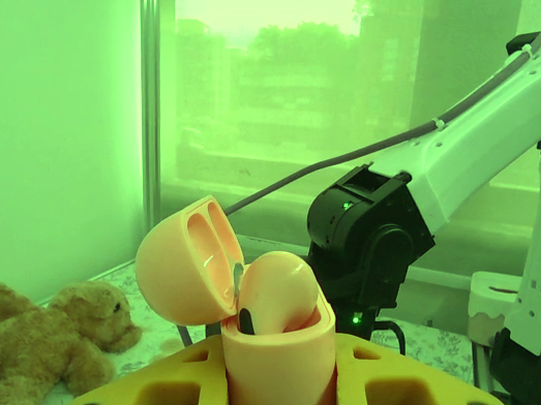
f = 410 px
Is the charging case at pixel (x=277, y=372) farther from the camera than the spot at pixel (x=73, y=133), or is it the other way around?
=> spot at pixel (x=73, y=133)
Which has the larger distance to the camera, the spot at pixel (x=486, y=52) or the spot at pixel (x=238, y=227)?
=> spot at pixel (x=238, y=227)
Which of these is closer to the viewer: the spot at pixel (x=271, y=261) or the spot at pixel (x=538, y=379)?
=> spot at pixel (x=271, y=261)
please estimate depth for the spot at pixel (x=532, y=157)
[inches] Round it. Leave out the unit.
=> 28
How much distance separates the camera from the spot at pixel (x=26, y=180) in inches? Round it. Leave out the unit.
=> 29
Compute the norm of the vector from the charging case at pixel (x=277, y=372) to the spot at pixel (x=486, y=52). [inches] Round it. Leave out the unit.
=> 31
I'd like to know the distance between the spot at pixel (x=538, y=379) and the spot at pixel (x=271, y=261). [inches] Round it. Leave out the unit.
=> 17
